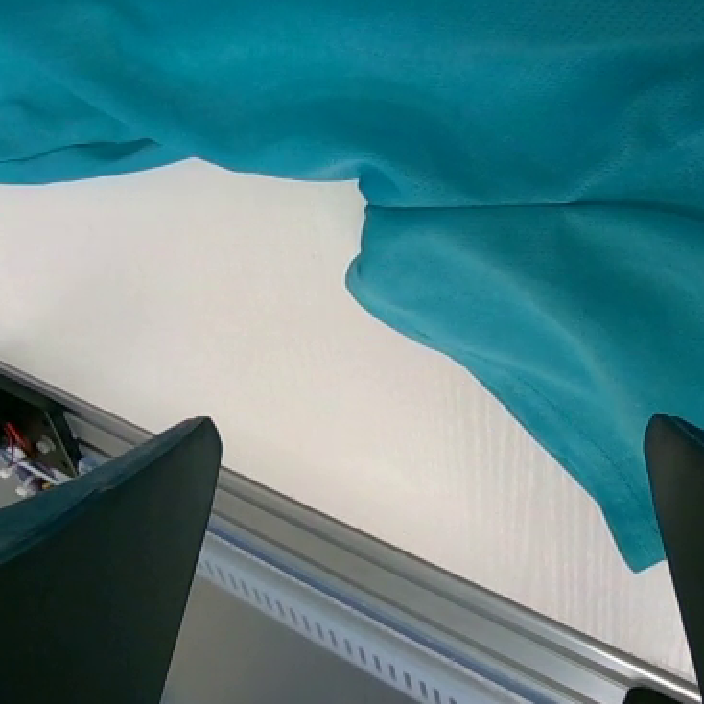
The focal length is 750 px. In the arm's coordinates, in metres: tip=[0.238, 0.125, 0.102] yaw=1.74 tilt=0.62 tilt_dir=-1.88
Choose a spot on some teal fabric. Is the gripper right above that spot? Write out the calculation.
Teal fabric: at (691, 142)
Going straight down, the gripper lands at: (559, 297)
Error right in the image ≈ 0.024 m
Error up in the image ≈ 0.043 m
Image right, in the arm's axes = (cos(yaw), sin(yaw)) = (cos(1.74), sin(1.74)) = (-0.168, 0.986)
Image up, in the arm's axes = (-sin(yaw), cos(yaw)) = (-0.986, -0.168)
Move = error right × image right + error up × image up = 0.024 × (-0.168, 0.986) + 0.043 × (-0.986, -0.168) = (-0.046, 0.016) m
New position = tip + move = (0.238, 0.125) + (-0.046, 0.016) = (0.192, 0.141) m
Distance to move = √((-0.046)² + 0.016²) = 0.049 m
Lined up (within 0.02 m)? 0.049 ≥ 0.02, so no
